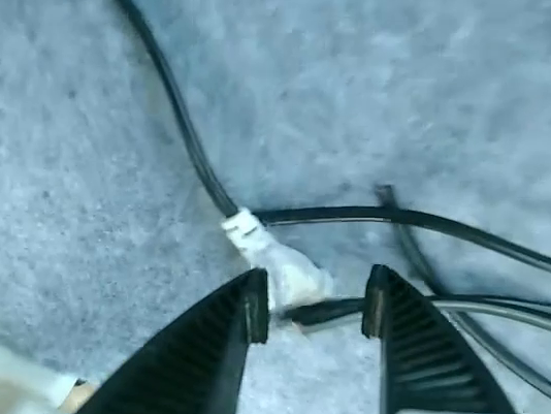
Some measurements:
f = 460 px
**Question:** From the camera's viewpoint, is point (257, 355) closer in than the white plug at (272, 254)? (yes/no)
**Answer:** no

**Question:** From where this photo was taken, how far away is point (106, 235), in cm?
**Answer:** roughly 15.1 centimeters

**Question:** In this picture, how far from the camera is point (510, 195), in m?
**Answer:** roughly 0.134 meters

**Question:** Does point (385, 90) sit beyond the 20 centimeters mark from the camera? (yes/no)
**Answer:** no

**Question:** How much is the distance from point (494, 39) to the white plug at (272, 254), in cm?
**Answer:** roughly 8.6 centimeters

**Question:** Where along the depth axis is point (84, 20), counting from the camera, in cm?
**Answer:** roughly 12.4 centimeters

